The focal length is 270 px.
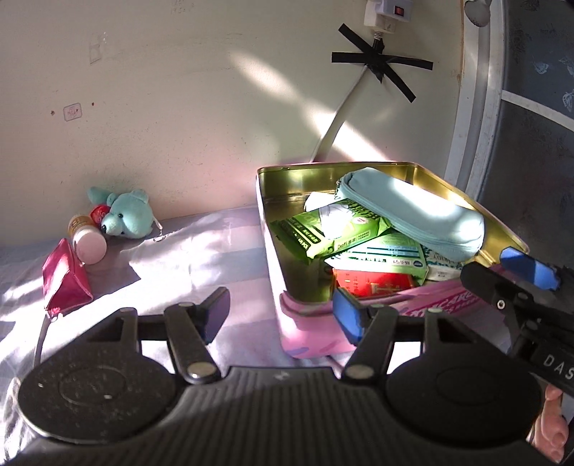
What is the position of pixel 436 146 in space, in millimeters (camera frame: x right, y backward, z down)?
(355, -514, -193)

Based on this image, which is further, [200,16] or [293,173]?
[293,173]

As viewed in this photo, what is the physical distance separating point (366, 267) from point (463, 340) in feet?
0.677

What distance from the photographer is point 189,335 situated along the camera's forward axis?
0.077m

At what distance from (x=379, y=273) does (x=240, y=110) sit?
301mm

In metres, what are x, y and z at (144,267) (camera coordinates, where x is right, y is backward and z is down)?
(-0.179, -0.320, 0.048)

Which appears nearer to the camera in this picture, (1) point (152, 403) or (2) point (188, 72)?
(1) point (152, 403)

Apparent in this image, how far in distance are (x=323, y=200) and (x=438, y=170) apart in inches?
14.39

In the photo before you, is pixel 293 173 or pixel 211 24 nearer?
pixel 211 24

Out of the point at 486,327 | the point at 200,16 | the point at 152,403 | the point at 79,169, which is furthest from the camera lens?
the point at 79,169

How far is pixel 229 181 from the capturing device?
43.5 centimetres

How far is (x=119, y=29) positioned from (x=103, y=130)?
6.27 inches

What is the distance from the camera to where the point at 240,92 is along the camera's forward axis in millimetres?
360

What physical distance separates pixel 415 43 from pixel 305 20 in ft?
0.753

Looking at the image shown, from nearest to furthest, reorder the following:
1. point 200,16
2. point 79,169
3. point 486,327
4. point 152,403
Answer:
point 152,403 < point 486,327 < point 200,16 < point 79,169

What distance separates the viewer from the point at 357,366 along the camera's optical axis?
62mm

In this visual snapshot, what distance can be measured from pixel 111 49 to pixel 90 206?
0.262m

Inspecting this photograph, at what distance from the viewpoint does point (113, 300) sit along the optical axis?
0.267m

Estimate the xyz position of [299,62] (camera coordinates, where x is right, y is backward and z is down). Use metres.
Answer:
(0.031, -0.355, -0.260)

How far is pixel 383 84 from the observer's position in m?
0.406

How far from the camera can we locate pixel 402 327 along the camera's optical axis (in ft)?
0.297

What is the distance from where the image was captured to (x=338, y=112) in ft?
1.364

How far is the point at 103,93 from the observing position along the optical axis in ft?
0.958
